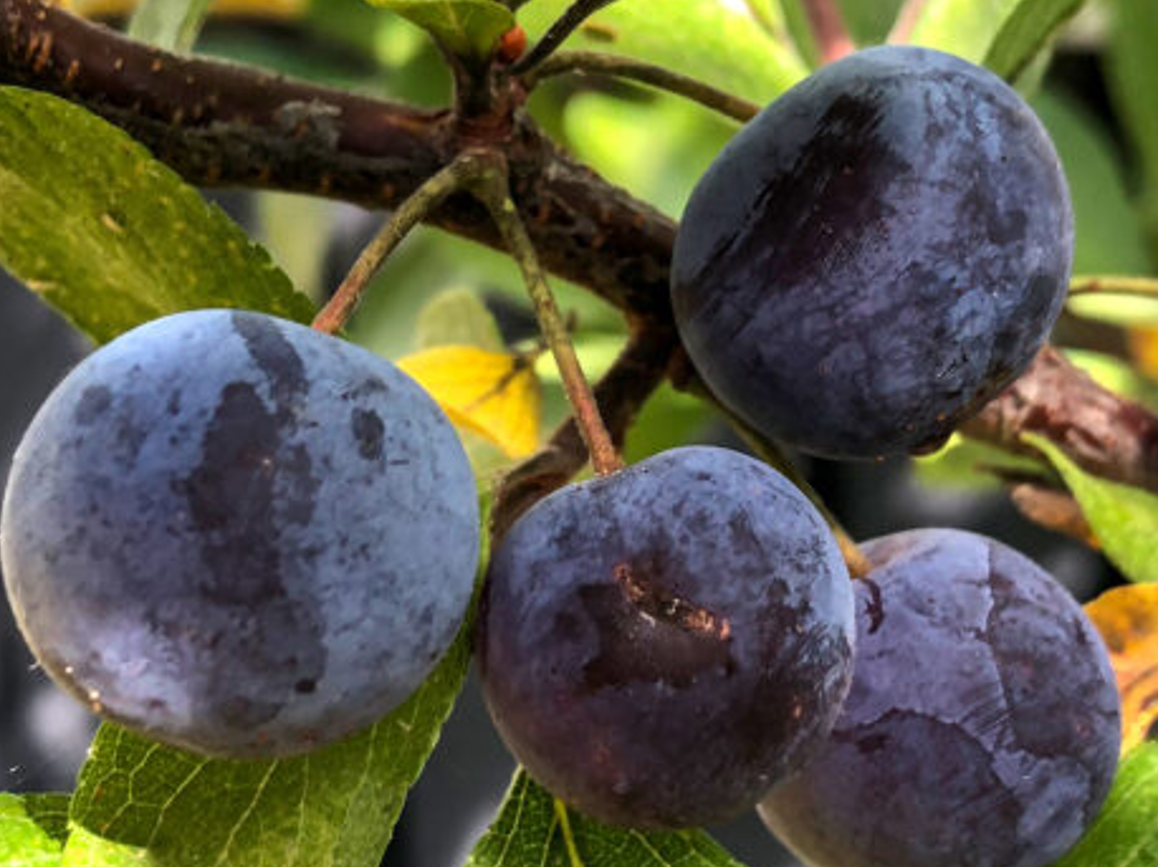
To fit around the blue-grey plum near (x=238, y=534), the fingers should spread 2.4 centimeters.
The z-distance from the camera to the blue-grey plum near (x=238, y=534) is 11.7 centimeters.
The distance between the camera and the plum cluster near (x=716, y=567) comes out to 12.6 centimeters.
